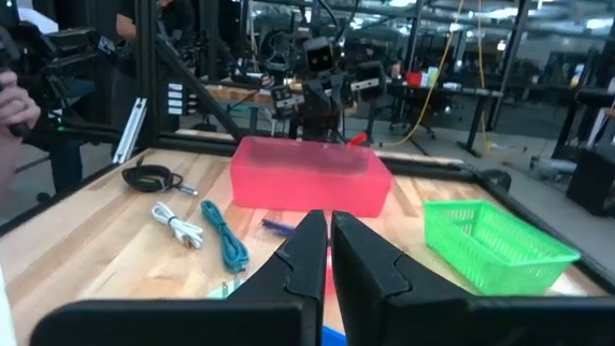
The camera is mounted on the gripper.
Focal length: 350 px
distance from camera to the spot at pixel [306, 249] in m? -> Close to 0.077 m.
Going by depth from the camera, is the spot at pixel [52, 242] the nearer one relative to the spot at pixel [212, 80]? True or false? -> True.
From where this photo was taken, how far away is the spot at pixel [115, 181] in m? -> Approximately 0.585 m.
